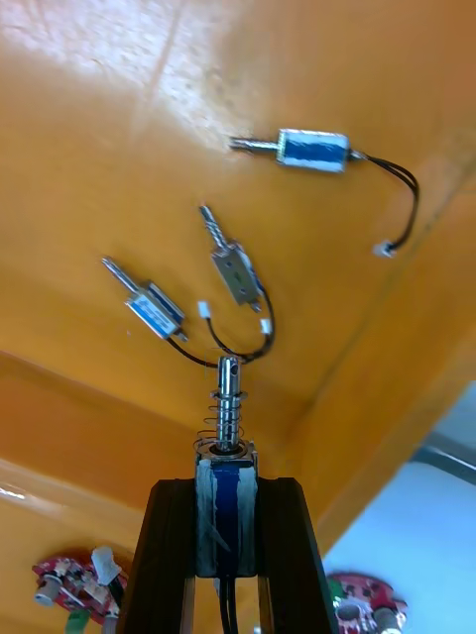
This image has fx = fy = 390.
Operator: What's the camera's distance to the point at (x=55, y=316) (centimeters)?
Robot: Roughly 22.6 cm.
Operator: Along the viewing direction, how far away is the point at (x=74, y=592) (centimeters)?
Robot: That's 31.2 cm.
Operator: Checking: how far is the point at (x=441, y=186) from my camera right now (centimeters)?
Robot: Somewhere near 18.9 cm.
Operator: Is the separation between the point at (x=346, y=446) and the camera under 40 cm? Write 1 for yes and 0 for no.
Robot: 1
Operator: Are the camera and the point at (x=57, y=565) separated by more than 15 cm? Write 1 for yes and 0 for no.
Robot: 1
